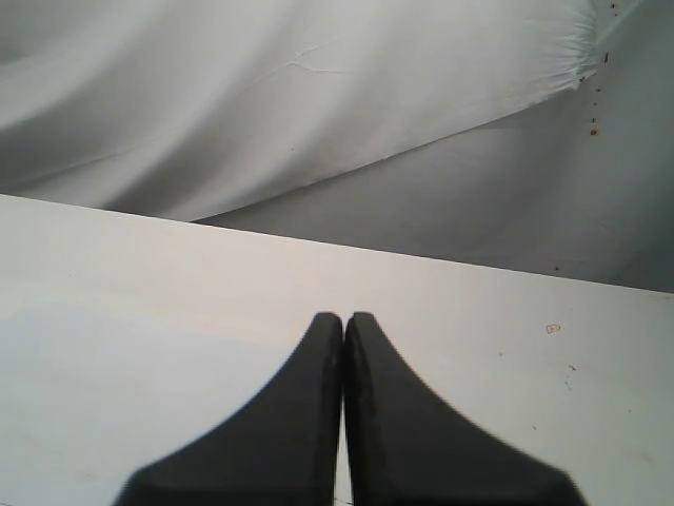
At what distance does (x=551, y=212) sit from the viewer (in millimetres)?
913

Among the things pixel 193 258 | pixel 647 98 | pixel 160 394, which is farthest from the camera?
pixel 647 98

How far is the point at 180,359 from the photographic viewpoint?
49.7 centimetres

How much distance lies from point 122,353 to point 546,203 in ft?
2.368

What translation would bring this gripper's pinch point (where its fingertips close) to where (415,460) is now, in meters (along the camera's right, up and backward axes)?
(0.007, 0.008, 0.061)

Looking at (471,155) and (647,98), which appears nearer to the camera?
(647,98)

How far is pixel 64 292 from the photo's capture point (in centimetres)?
61.5

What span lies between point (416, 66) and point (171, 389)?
2.157ft

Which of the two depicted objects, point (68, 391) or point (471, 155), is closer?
point (68, 391)

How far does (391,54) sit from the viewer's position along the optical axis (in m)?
0.885

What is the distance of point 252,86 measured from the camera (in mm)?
989

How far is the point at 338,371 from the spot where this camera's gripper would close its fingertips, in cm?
2.7

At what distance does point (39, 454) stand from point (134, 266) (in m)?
0.331

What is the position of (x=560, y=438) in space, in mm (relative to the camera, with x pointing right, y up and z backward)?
(178, -163, -416)

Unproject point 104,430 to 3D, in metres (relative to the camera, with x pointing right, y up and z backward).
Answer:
(-0.180, -0.154, -0.409)

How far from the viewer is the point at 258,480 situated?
0.053 meters

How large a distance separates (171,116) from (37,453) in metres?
0.808

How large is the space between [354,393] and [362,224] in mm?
955

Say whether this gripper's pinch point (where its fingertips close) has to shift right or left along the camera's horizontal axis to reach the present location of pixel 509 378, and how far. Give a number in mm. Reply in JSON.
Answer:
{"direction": "right", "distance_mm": 159}

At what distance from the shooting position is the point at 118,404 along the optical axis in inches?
17.18

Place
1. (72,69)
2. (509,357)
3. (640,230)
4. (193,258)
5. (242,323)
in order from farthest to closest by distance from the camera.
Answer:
(72,69) → (640,230) → (193,258) → (242,323) → (509,357)

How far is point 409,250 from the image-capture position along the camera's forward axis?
1035 millimetres

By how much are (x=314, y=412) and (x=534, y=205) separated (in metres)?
0.917

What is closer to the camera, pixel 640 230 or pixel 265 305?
pixel 265 305

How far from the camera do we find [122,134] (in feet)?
3.702

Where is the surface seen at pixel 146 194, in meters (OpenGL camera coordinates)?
(-0.422, 0.085, -1.164)

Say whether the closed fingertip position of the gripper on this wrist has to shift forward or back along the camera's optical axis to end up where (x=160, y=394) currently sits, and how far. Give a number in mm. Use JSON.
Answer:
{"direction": "forward", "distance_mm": 329}
